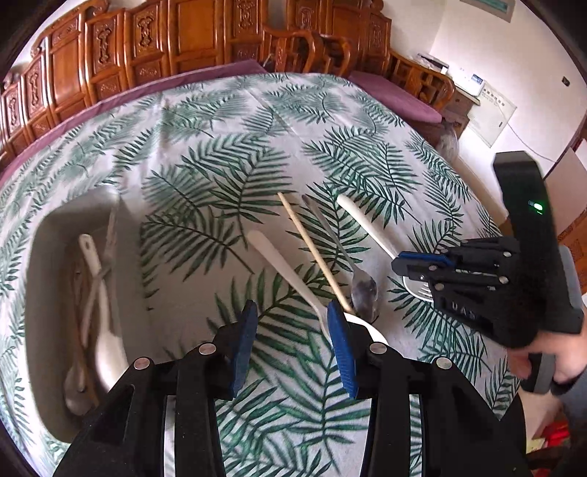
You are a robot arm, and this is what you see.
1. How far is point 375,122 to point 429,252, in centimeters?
Roughly 29.1 centimeters.
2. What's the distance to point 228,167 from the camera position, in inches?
Looks like 9.5 inches.
